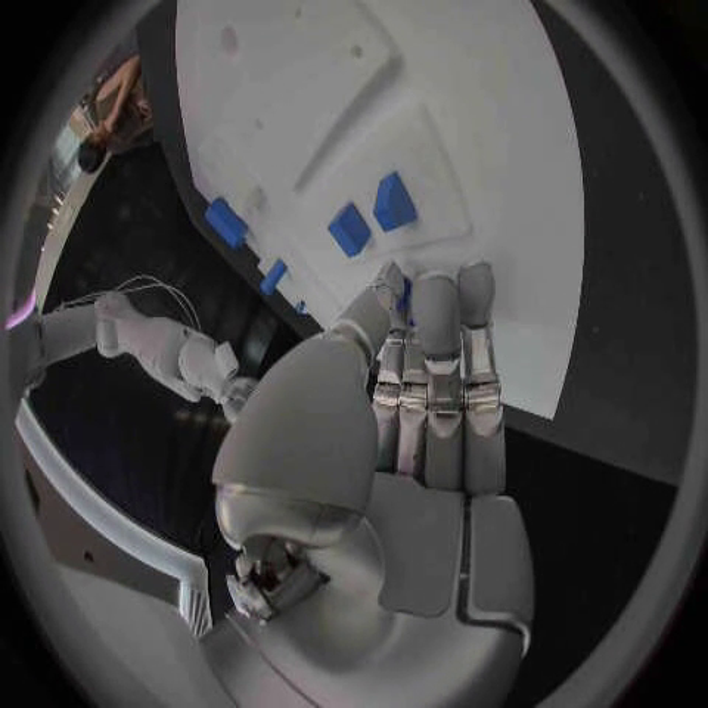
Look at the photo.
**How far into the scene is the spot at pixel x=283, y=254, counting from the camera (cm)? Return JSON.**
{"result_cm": 20}

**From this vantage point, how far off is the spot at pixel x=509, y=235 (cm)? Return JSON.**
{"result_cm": 7}

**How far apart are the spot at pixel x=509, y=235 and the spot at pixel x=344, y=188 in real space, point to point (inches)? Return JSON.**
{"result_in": 3}

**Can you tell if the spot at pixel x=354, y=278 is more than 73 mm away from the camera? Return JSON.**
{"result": true}

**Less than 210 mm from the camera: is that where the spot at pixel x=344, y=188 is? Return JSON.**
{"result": true}

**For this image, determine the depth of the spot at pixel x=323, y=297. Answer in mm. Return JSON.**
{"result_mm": 237}

